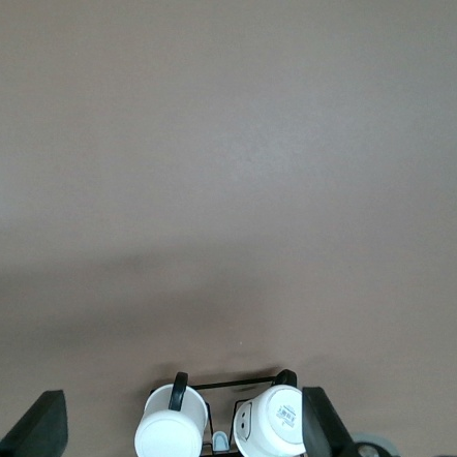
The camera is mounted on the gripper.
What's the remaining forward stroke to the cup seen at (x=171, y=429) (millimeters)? Approximately 315 mm
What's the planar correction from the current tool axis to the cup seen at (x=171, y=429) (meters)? 0.037 m left, 0.204 m down
